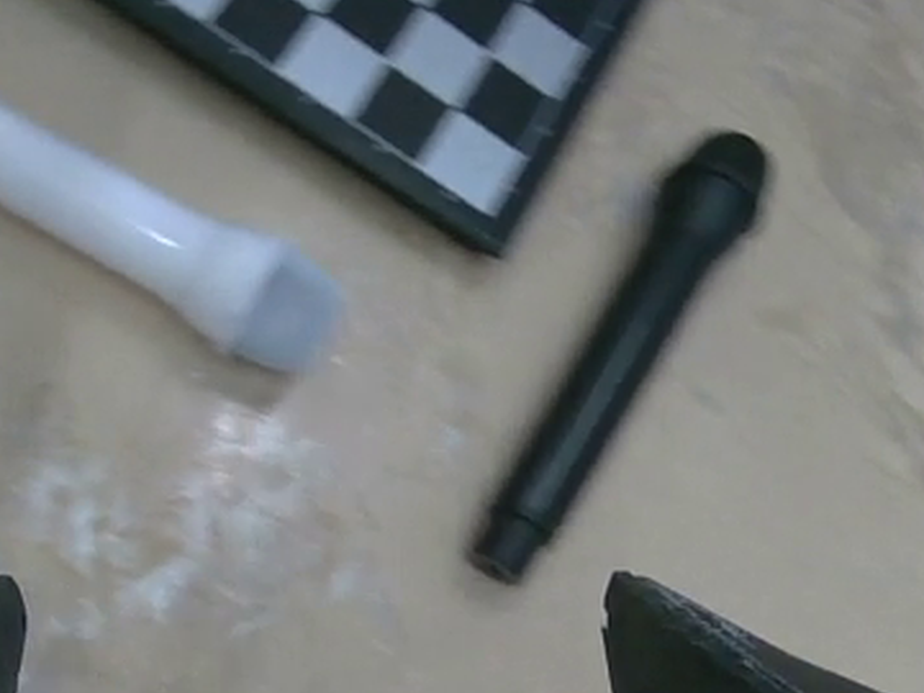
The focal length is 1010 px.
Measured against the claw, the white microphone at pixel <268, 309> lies left.
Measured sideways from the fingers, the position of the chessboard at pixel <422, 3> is 4.6 centimetres right.
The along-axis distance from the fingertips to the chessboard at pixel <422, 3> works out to 36.3 centimetres.
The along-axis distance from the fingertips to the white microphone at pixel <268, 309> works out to 20.0 centimetres.
